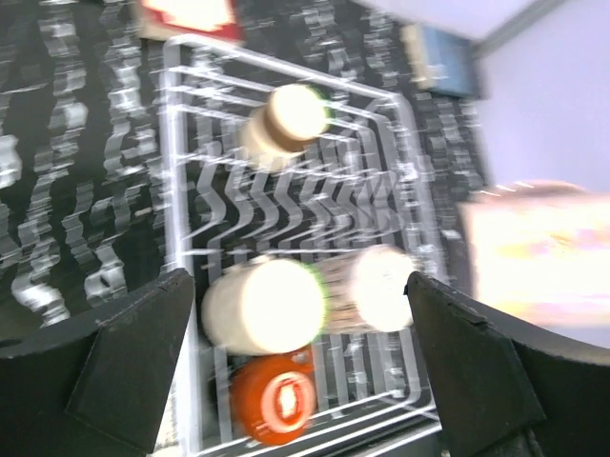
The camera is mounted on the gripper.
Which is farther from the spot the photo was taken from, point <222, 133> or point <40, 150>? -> point <222, 133>
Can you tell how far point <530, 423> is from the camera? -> around 71 mm
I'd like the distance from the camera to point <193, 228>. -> around 419 mm
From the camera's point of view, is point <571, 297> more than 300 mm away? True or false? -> false
